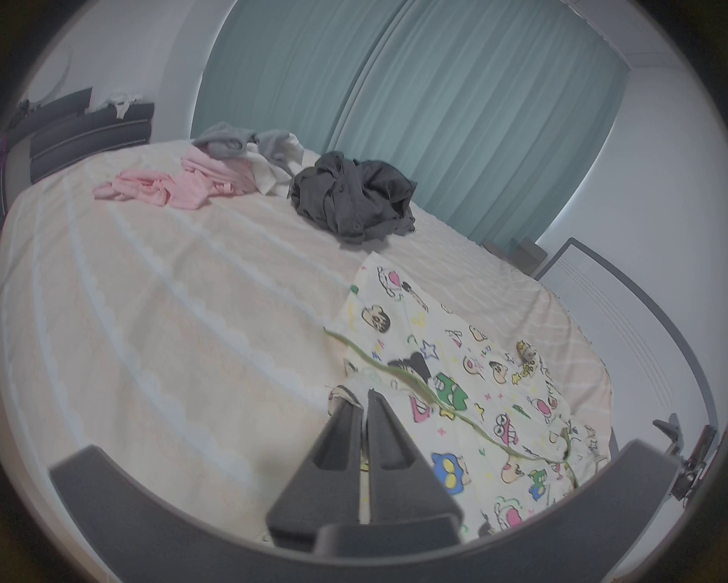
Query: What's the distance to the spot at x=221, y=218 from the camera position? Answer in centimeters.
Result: 25.1 centimeters
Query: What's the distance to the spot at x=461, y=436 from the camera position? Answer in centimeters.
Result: 15.2 centimeters
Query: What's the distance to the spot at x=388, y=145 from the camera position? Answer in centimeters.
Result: 114.5 centimeters
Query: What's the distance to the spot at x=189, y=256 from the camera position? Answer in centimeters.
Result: 18.0 centimeters
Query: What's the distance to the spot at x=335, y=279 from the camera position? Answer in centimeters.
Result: 26.4 centimeters
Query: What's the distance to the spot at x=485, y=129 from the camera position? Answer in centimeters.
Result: 92.2 centimeters
